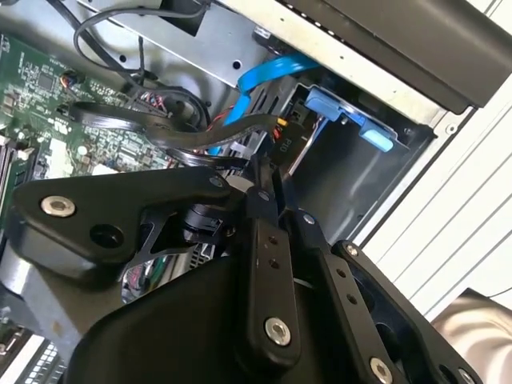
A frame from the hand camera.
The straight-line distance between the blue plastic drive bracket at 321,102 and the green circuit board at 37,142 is 0.279 m.
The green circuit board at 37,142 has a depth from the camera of 0.295 m.
